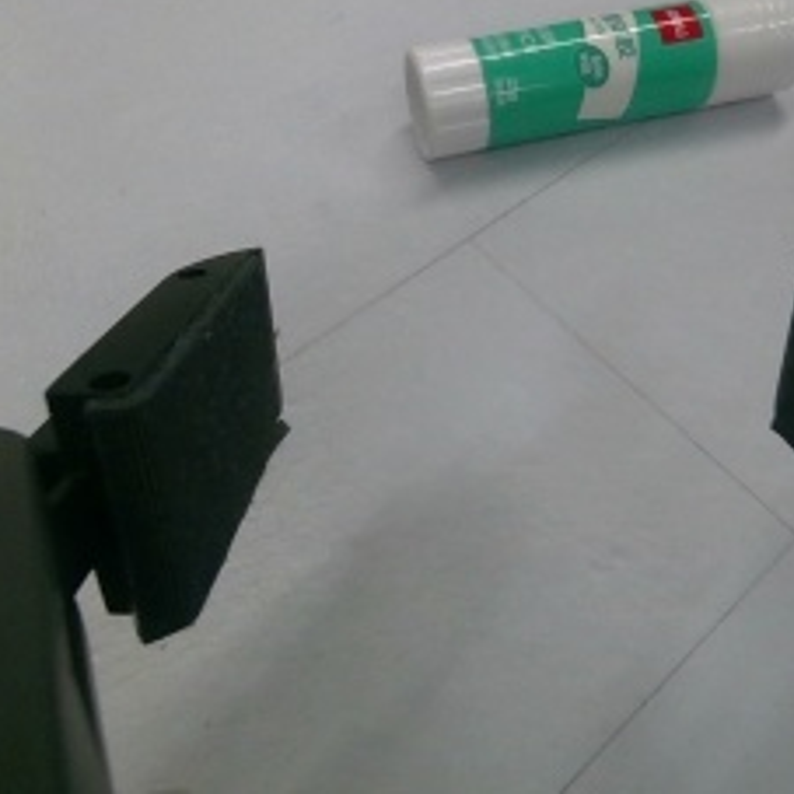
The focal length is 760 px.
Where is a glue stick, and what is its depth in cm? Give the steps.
Position in the image: (512, 85)
Endpoints: (600, 14), (619, 120)
Apparent span = sqrt((619 - 600)^2 + (120 - 14)^2) = 108 px
True span ≈ 2.4 cm
Depth = focal length * true span / apparent span = 760 * 2.4 / 108 = 16.9 cm
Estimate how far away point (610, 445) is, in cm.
14.8
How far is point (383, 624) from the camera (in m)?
0.130
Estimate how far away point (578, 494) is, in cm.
14.3
